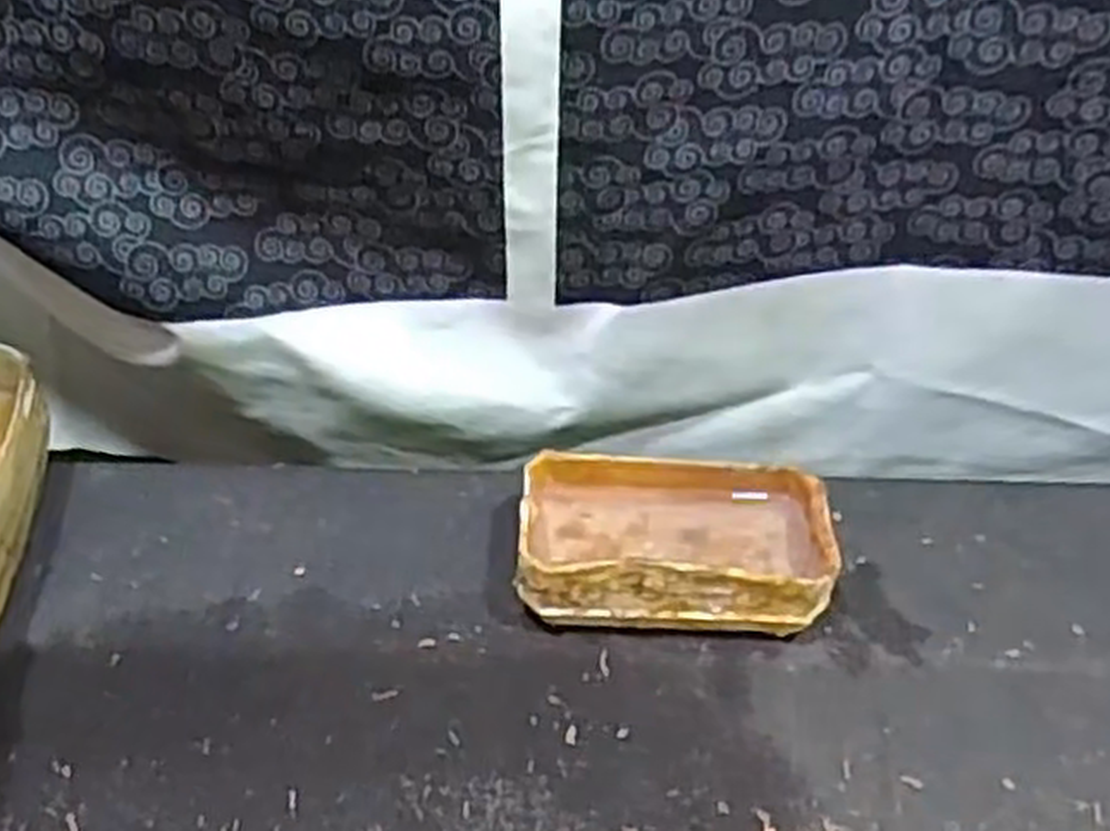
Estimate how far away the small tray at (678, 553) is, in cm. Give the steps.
Endpoints: (517, 535), (842, 557)
Real size ~ 13.7 cm
Size in the image = sqrt((842 - 517)**2 + (557 - 535)**2) = 326 px
Focal length ~ 1140 px
Distance from the camera = focal length * real size / size in the image = 1140 * 13.7 / 326 = 47.9 cm
